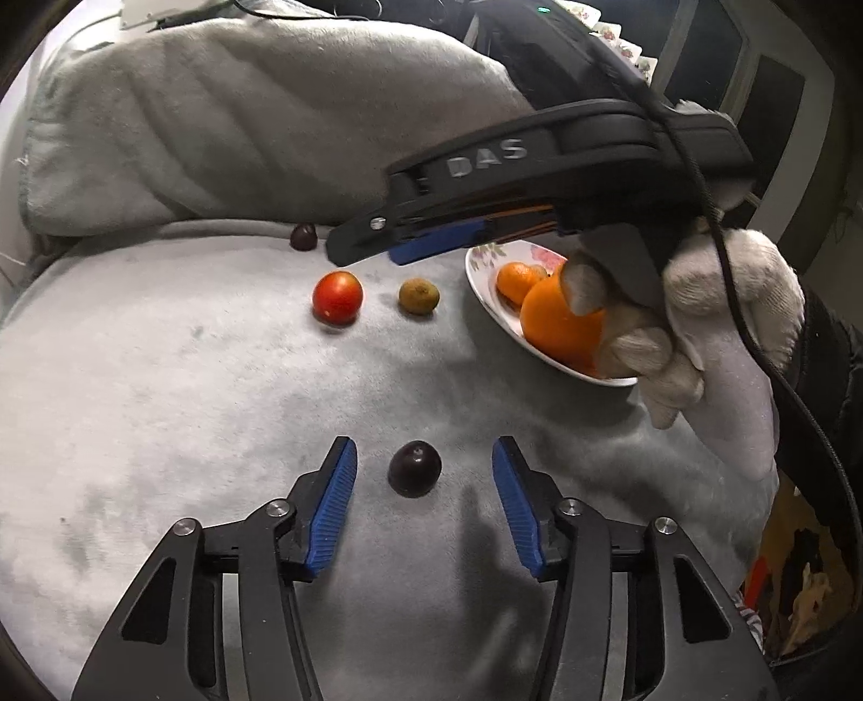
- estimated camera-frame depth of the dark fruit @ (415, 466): 14 centimeters
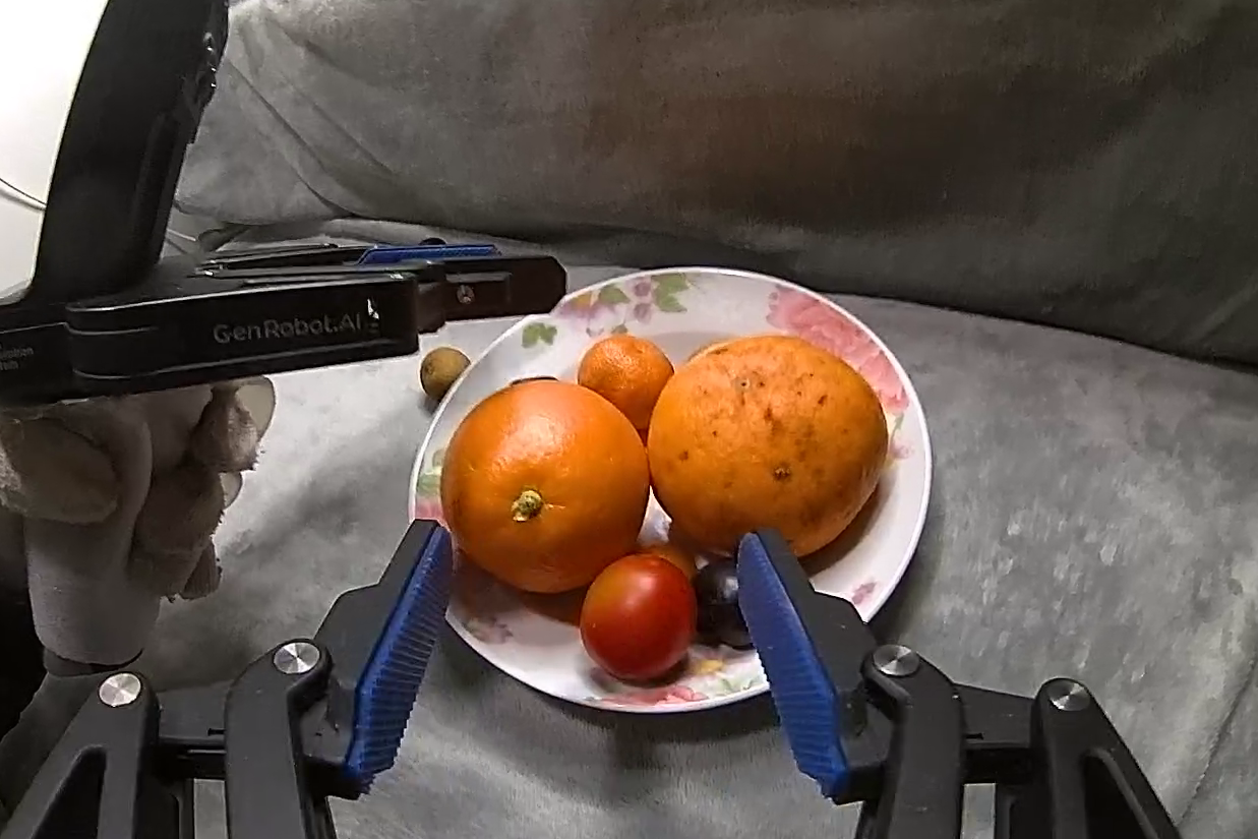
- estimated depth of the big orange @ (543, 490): 16 centimeters
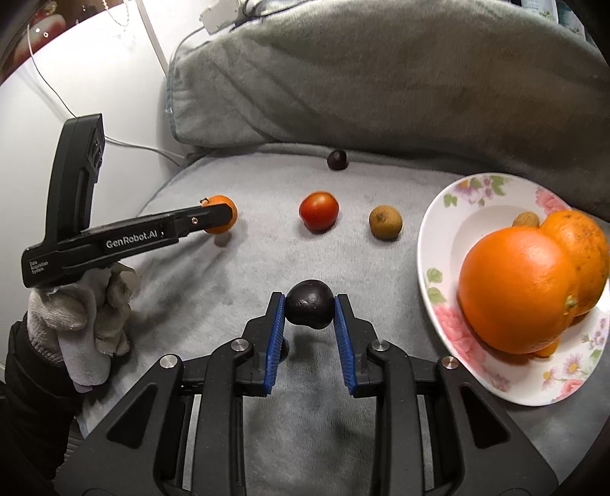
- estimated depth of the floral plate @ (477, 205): 15 centimeters
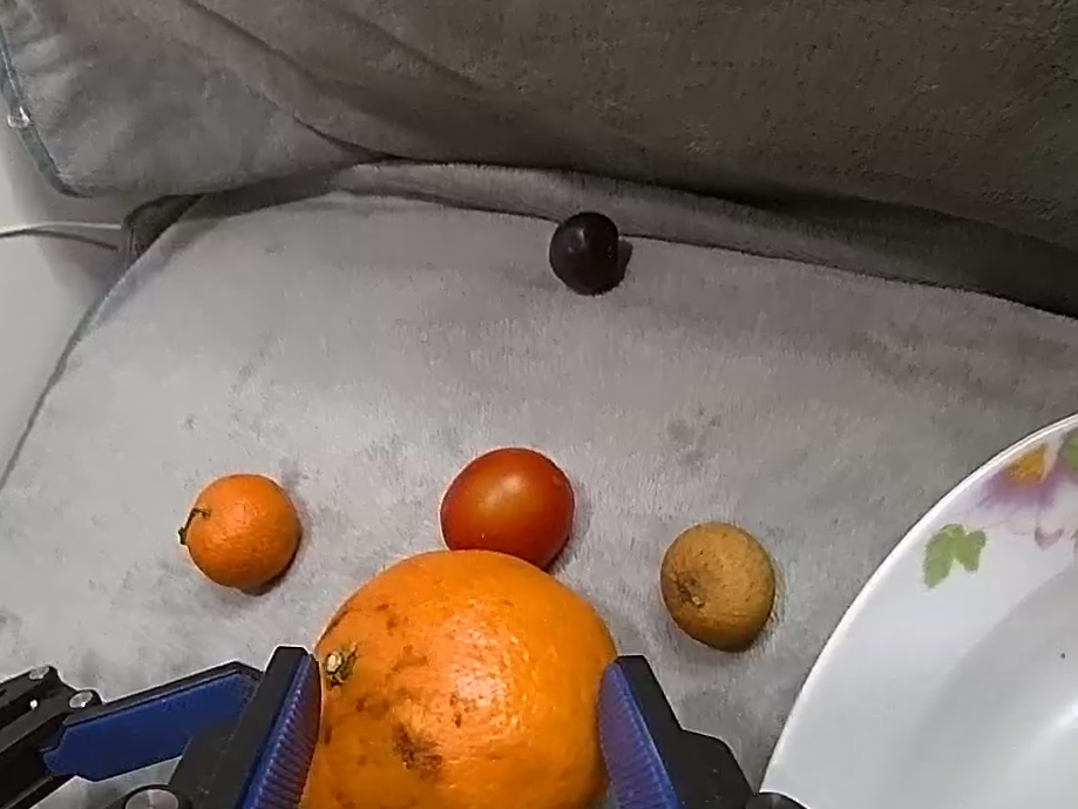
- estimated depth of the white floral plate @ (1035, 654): 11 centimeters
